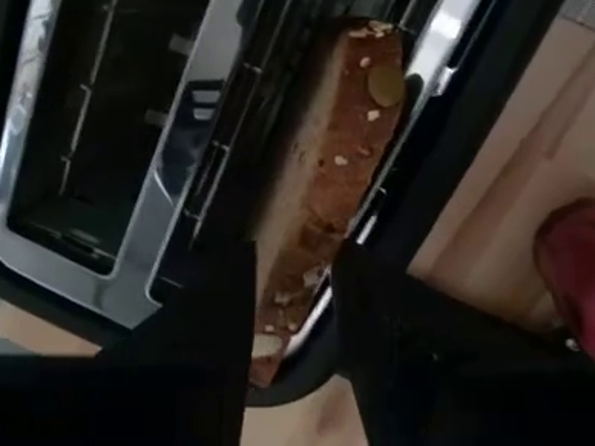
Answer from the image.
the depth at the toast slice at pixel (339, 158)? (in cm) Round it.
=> 10
